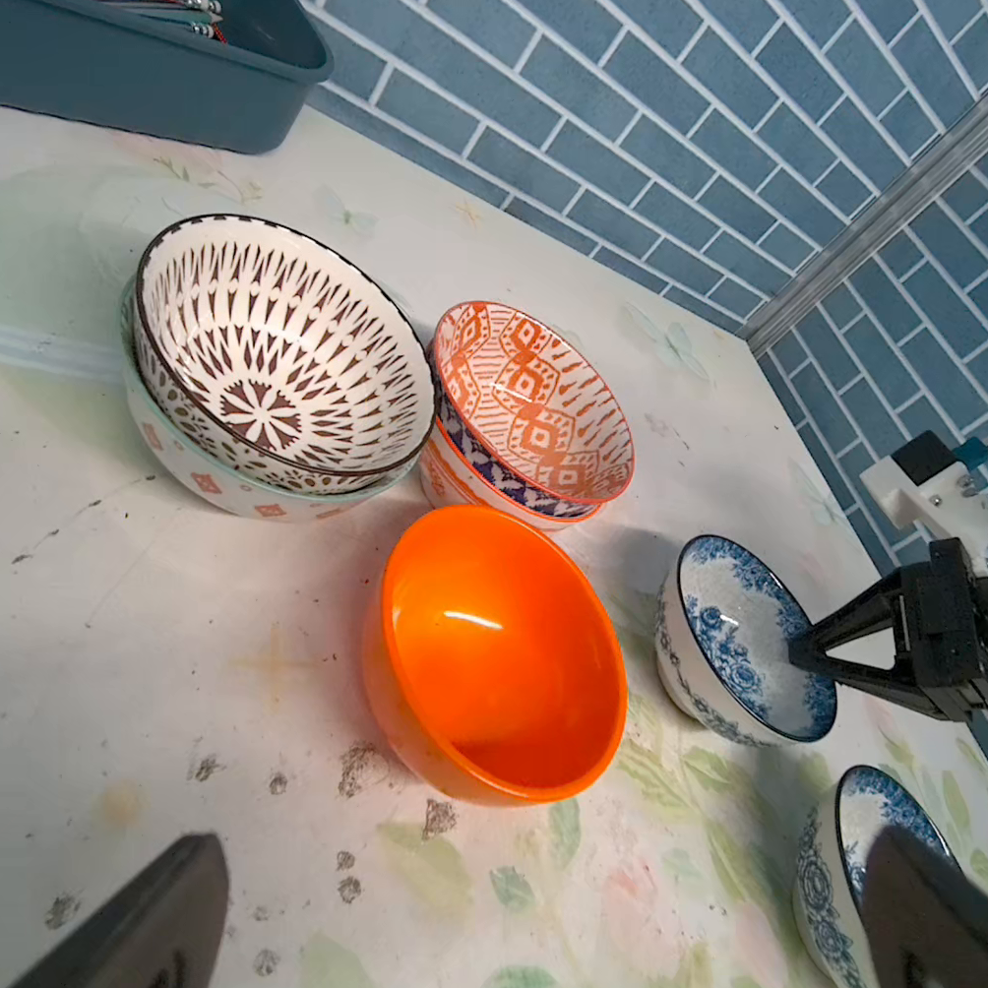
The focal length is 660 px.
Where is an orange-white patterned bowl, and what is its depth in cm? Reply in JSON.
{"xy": [525, 397], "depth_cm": 37.2}
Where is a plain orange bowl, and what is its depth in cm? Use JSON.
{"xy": [493, 651], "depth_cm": 29.3}
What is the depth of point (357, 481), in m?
0.24
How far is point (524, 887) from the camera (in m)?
0.26
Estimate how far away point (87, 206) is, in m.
0.31
